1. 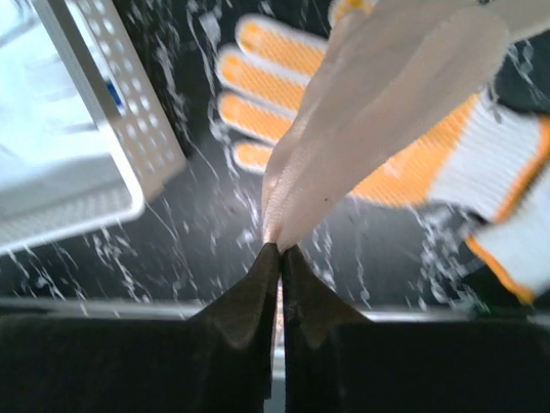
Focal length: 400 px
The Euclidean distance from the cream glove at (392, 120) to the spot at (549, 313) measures 27.3 centimetres.
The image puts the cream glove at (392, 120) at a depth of 13.6 centimetres.
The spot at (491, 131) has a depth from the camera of 25.6 centimetres.
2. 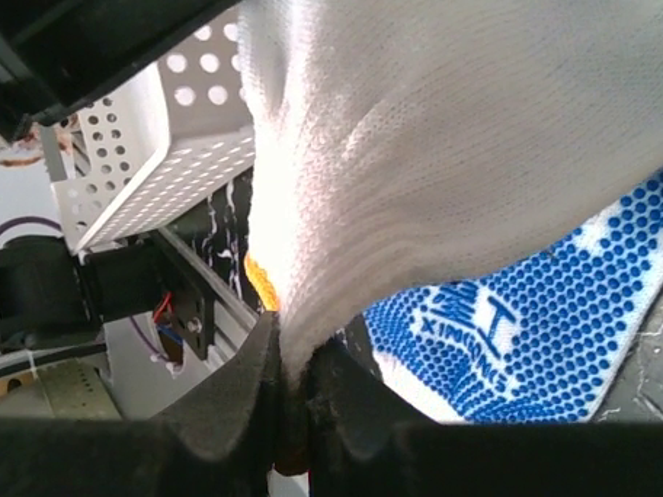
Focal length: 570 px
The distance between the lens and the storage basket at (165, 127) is 23.2 centimetres.
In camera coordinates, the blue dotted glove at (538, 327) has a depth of 19.6 centimetres.
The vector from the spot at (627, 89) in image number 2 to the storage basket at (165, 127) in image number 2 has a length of 17.1 centimetres.
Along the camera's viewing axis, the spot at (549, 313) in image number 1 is 30.9 centimetres out.
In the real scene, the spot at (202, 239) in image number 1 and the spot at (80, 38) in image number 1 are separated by 20.0 centimetres, point to point.
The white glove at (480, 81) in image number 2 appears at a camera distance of 11.6 centimetres.
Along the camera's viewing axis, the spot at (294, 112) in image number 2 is 12.4 centimetres out.
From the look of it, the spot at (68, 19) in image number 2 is 14.9 centimetres from the camera.
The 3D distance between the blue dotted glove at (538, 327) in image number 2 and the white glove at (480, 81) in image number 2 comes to 10.8 centimetres.
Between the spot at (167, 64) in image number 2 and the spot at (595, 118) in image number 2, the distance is 17.8 centimetres.
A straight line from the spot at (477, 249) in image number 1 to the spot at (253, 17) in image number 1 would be 23.2 centimetres long.
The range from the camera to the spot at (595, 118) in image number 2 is 12.0 centimetres.
